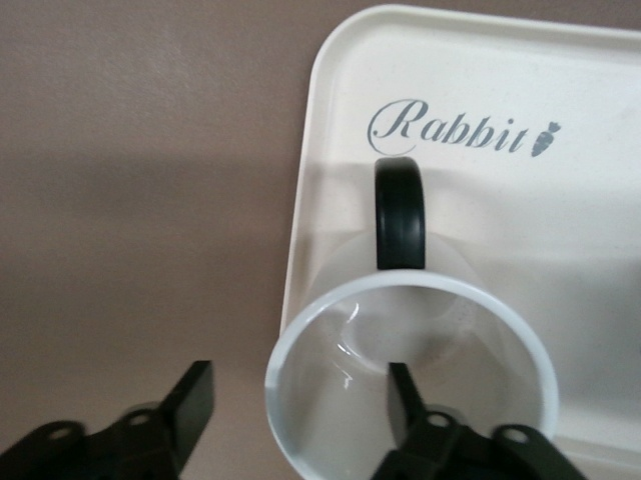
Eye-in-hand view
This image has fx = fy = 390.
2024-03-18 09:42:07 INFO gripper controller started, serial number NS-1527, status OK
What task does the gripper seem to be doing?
Picking up or placing a mug
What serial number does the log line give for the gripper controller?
NS-1527
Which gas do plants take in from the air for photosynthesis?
Carbon dioxide
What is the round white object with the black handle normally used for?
It is normally used for holding drinks such as coffee or tea.
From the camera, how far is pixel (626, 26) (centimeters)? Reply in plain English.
The estimated depth of pixel (626, 26) from the camera is 17 centimetres.
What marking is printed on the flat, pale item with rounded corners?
It has the word "Rabbit" in grey fancy lettering with a small carrot beside it.
